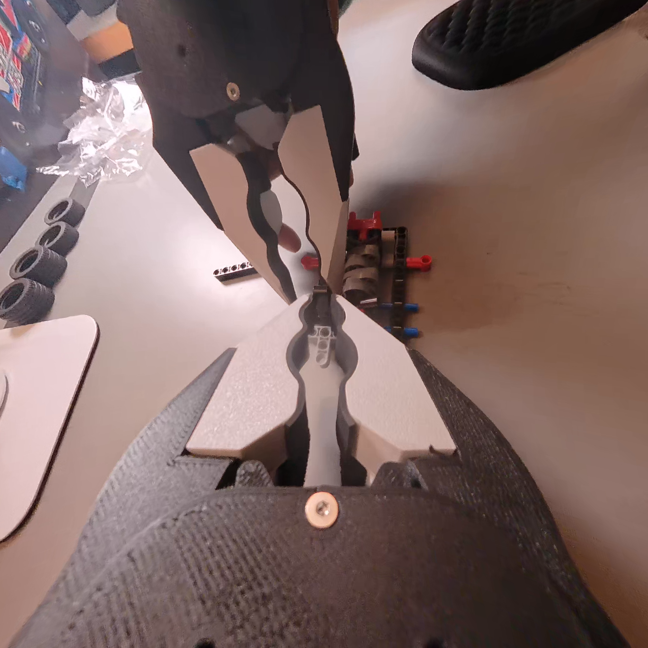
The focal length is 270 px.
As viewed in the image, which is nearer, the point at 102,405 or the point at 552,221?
the point at 552,221

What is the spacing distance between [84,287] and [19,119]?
0.31 meters

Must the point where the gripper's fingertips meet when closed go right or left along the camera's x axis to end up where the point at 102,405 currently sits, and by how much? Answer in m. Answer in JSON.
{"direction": "left", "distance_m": 0.166}

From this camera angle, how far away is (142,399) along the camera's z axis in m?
0.20

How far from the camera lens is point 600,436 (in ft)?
0.40

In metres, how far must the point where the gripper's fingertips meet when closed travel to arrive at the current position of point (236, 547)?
0.12

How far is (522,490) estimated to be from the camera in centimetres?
5.7

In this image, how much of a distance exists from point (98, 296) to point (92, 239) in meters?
0.10

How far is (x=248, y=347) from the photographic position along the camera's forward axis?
0.10 metres

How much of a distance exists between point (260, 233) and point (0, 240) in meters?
0.44

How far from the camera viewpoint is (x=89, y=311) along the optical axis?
254 millimetres

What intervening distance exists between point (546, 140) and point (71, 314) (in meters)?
0.42

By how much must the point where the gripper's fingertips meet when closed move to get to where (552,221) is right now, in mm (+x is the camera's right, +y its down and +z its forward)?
(142, -49, 16)

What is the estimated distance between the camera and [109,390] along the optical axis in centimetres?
20.8

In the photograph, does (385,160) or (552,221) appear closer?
(552,221)

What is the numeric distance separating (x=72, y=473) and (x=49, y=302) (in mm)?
182

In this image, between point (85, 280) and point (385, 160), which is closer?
point (385, 160)

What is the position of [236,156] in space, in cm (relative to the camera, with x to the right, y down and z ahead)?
(-4.3, -8.2, 13.3)

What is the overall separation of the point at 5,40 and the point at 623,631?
0.75 meters

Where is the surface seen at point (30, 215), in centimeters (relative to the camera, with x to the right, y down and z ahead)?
(-41.0, -15.2, 38.0)

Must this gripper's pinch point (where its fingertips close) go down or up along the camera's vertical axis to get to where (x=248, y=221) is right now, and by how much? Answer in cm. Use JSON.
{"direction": "up", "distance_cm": 4.2}

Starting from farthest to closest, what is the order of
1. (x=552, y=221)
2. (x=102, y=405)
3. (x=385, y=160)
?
1. (x=385, y=160)
2. (x=102, y=405)
3. (x=552, y=221)

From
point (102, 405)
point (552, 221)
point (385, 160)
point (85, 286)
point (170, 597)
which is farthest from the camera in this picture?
point (85, 286)

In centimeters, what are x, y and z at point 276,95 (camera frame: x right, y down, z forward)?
(-2.0, -9.9, 11.8)

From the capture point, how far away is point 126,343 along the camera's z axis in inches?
8.83

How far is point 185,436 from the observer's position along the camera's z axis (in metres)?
0.07

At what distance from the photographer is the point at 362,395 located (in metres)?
0.08
